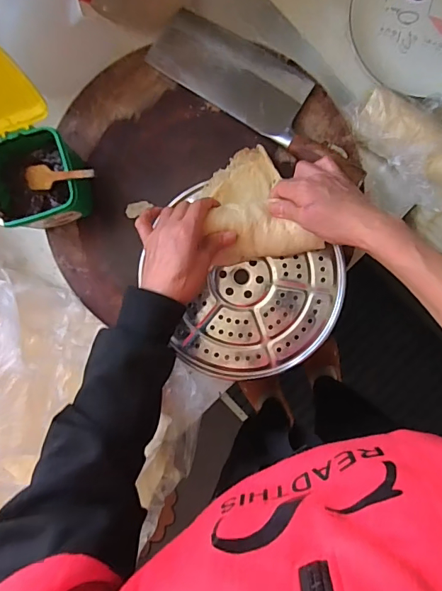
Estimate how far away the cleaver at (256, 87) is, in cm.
52.1
